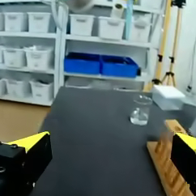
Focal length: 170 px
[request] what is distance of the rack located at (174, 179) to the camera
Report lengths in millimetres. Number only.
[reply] 284
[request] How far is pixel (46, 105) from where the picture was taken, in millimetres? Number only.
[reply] 2229
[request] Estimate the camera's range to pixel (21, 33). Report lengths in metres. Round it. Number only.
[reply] 1.80
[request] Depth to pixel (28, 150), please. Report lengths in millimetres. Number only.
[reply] 82
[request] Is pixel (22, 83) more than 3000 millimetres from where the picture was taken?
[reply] no
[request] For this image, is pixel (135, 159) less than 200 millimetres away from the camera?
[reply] no
